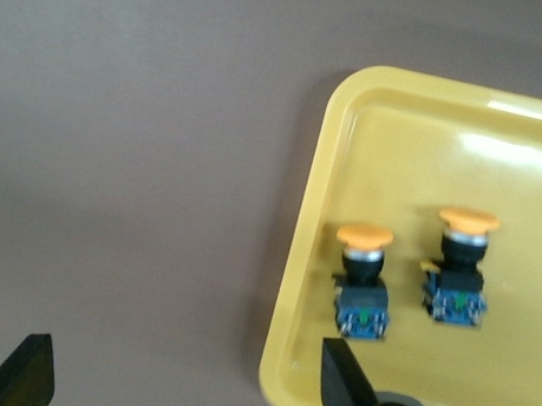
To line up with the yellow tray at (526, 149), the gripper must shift right.
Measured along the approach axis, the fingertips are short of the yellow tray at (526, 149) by 6.7 in.
